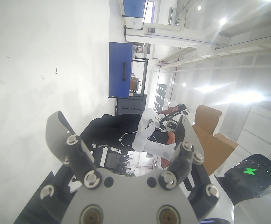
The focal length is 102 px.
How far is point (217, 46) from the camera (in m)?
4.659
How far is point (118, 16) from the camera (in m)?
3.816
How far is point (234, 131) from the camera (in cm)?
401.1
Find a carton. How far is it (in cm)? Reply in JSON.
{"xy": [213, 140], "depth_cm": 33.8}
